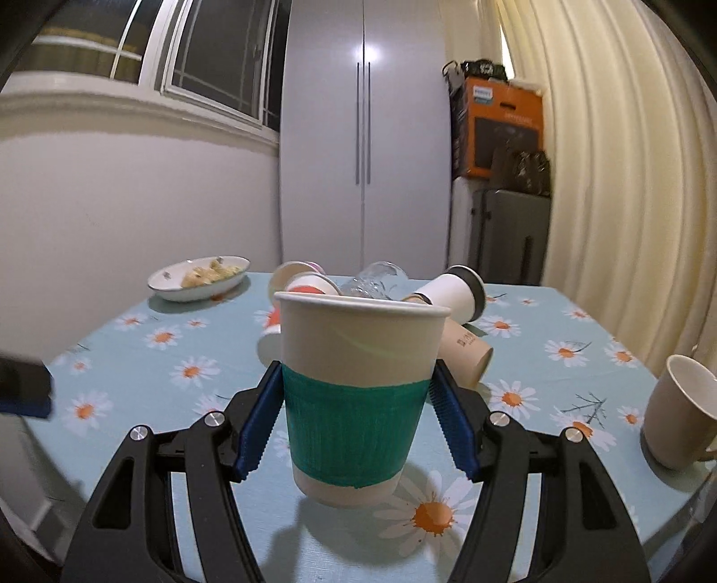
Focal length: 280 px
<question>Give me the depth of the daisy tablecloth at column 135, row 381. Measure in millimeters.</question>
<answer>Depth: 207 mm.</answer>
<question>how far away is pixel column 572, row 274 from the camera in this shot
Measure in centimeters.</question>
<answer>Approximately 88.5 cm.</answer>
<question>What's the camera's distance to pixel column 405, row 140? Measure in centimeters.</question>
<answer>I'd say 135.6 cm.</answer>
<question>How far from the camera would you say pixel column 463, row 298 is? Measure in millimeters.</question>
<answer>Close to 292 mm.</answer>
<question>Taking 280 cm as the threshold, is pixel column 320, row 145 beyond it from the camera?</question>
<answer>No</answer>
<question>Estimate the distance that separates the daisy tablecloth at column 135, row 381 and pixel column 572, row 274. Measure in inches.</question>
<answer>Around 52.5 in, point to point.</answer>
